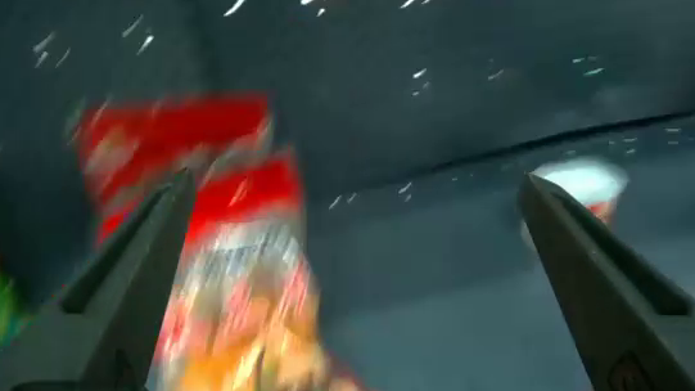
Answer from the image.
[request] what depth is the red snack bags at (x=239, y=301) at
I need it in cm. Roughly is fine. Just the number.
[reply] 34
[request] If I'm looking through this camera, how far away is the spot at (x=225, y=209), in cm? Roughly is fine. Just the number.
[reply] 38
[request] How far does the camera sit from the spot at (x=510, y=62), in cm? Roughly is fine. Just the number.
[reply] 52
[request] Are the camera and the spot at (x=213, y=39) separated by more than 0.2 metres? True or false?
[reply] true
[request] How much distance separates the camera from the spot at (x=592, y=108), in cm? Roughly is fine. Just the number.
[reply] 60
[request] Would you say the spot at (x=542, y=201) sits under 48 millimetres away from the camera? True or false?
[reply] false
